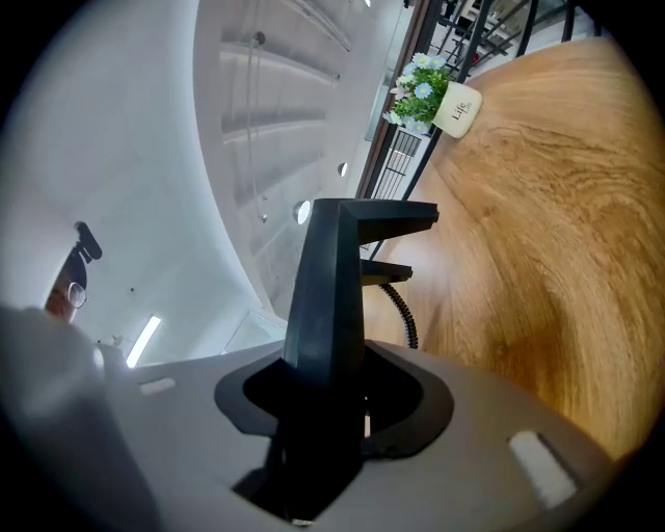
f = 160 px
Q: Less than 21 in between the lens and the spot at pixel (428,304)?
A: Yep.
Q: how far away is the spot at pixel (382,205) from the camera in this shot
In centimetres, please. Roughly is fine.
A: 13
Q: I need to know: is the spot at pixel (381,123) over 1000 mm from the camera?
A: Nope.
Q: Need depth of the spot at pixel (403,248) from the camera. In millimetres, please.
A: 449
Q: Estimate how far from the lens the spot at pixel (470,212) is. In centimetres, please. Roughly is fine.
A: 18
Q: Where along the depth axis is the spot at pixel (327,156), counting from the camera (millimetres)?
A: 5346
